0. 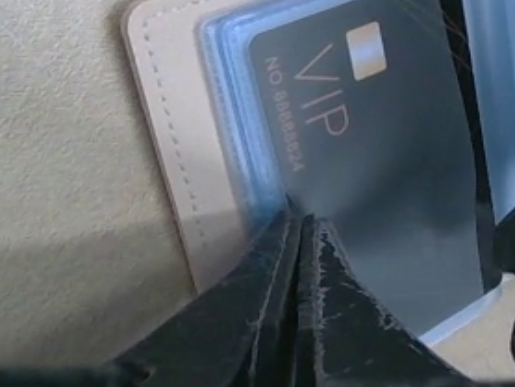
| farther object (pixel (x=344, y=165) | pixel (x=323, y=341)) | Pixel (x=344, y=165) |
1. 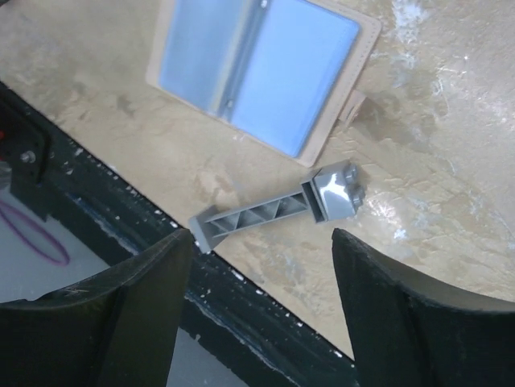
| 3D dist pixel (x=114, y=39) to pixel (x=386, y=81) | 23 centimetres |
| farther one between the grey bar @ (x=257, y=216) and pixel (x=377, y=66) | The grey bar @ (x=257, y=216) |
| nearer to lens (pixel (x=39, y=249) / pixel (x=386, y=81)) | Pixel (x=386, y=81) |
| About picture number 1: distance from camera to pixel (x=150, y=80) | 27 centimetres |
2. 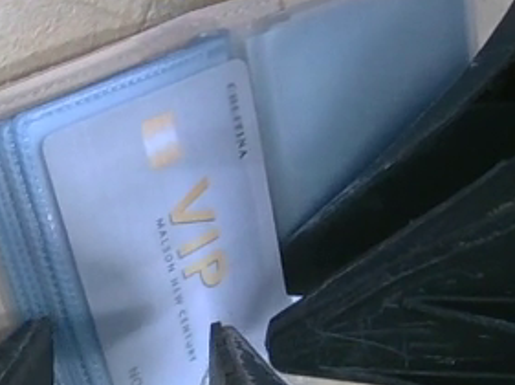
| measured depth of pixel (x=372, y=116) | 19 centimetres |
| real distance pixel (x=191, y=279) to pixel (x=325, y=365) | 4 centimetres |
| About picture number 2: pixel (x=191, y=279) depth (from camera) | 17 centimetres |
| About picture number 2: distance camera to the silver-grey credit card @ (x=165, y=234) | 16 centimetres |
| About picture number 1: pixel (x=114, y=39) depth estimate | 27 centimetres |
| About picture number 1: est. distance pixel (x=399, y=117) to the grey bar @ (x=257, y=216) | 12 centimetres |
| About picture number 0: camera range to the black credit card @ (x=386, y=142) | 16 centimetres |
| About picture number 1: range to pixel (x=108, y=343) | 7 centimetres |
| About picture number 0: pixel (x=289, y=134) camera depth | 15 centimetres |
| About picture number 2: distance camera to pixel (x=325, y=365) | 17 centimetres |
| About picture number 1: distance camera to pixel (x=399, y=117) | 20 centimetres |
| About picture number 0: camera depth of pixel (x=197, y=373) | 8 centimetres |
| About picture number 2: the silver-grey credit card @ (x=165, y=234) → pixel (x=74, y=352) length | 3 centimetres |
